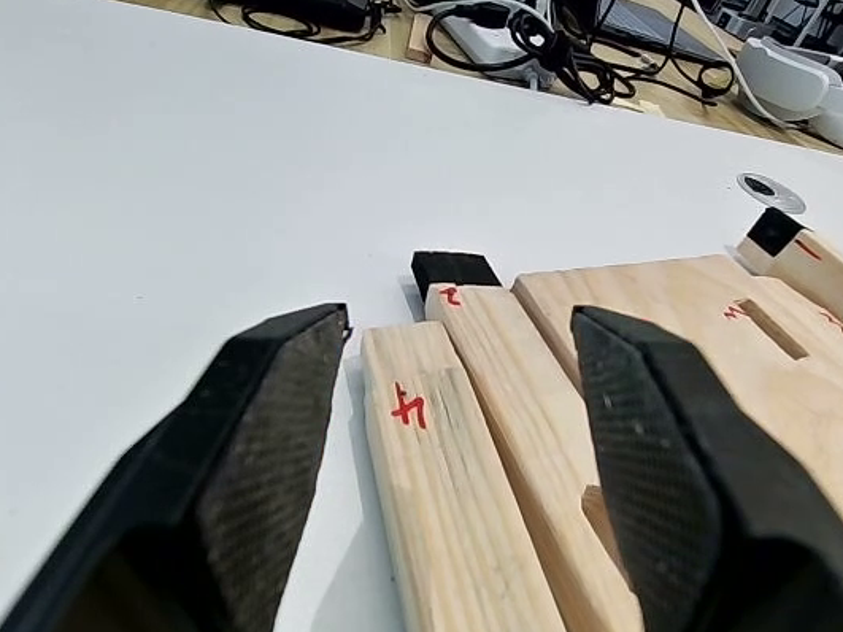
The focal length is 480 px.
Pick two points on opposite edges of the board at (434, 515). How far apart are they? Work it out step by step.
True size ≈ 3.4 cm
Opposite edges: (387, 533), (508, 488)
Apparent size = √((508 − 387)² + (533 − 488)²) = 129 px
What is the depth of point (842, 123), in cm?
56.6
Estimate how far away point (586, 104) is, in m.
0.446
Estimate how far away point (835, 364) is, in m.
0.213
